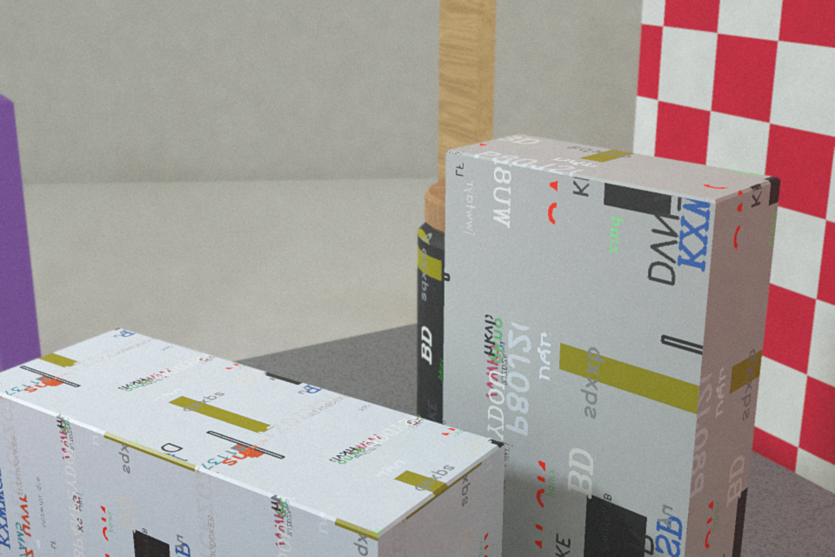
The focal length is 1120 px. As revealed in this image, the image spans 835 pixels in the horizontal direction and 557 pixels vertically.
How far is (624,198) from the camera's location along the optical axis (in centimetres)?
31.0

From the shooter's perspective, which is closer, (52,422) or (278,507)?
(278,507)

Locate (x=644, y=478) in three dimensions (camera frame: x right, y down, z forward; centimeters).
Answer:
(6.6, 5.8, 32.7)

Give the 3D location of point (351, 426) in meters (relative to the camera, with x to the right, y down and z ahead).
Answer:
(-0.020, 0.045, 0.344)

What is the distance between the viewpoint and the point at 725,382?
0.319 metres

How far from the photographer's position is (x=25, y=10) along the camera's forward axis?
3.638 metres

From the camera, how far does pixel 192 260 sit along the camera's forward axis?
299.9 centimetres

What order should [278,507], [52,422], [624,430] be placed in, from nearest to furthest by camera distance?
[278,507]
[624,430]
[52,422]

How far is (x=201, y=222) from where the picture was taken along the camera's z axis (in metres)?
3.363

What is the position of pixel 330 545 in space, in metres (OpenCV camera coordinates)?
(-0.023, 0.070, 0.296)

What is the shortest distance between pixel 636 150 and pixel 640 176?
17.68 inches

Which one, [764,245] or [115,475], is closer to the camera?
[764,245]

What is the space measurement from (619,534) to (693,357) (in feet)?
0.216

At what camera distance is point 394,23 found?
374.8 cm

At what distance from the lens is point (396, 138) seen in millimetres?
3871

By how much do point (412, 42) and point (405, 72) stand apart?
0.104 m

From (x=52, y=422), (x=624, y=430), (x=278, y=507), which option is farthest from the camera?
(x=52, y=422)

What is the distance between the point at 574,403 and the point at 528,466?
3.1 centimetres

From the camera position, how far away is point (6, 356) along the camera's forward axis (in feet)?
5.775

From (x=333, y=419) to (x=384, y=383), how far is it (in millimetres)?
252

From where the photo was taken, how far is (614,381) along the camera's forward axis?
1.071 feet

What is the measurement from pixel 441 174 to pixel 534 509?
2.222m
